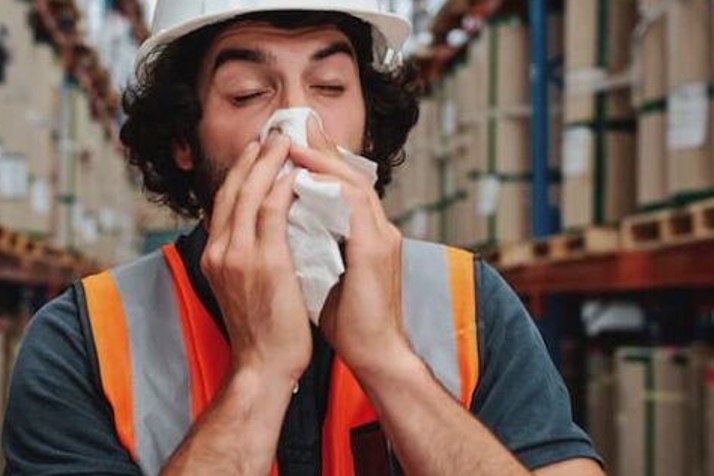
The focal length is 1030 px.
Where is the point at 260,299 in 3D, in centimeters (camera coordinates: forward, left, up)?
(147, 14, -9)

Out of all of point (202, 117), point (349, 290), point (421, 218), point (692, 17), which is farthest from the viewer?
point (421, 218)

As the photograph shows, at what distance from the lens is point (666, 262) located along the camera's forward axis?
12.6ft

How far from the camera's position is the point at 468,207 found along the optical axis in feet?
20.9

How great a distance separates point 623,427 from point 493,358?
276cm

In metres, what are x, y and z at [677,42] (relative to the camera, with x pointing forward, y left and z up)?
(3.68, -1.13, 0.69)

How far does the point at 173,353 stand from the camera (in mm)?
1625

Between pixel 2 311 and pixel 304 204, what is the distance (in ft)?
24.2

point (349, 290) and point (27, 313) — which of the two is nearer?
point (349, 290)

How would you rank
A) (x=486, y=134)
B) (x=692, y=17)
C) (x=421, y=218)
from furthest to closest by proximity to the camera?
(x=421, y=218), (x=486, y=134), (x=692, y=17)

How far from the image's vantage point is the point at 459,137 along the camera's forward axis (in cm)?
671

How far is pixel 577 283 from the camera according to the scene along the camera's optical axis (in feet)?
15.9

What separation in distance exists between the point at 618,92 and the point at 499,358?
3222mm

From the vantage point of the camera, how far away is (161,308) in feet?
5.47

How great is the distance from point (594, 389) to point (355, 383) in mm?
3544

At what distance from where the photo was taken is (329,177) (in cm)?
154

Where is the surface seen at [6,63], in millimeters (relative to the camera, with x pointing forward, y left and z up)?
(5134, 1796, 893)

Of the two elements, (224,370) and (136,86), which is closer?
(224,370)

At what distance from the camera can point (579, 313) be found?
611 centimetres

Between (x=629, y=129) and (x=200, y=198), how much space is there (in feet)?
10.1

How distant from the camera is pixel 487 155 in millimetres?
6025

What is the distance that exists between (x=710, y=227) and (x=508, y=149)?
2609 millimetres

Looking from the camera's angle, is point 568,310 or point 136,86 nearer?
point 136,86
